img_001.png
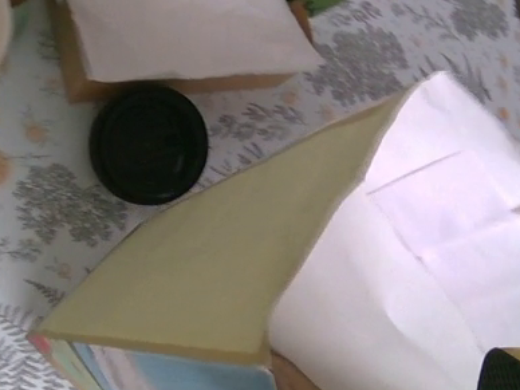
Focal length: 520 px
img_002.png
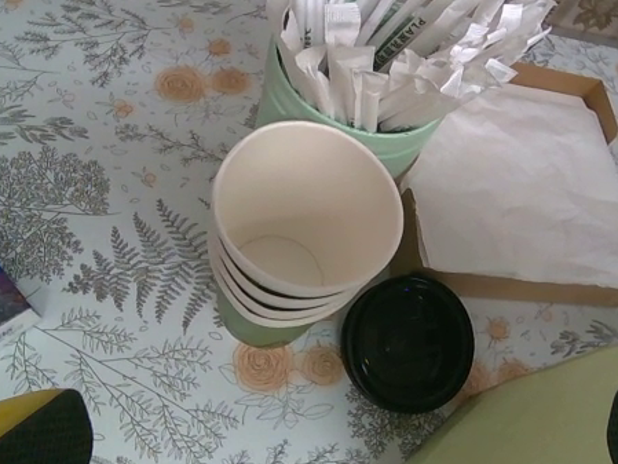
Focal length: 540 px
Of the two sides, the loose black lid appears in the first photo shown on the left.
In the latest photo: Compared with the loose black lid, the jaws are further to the left in the image.
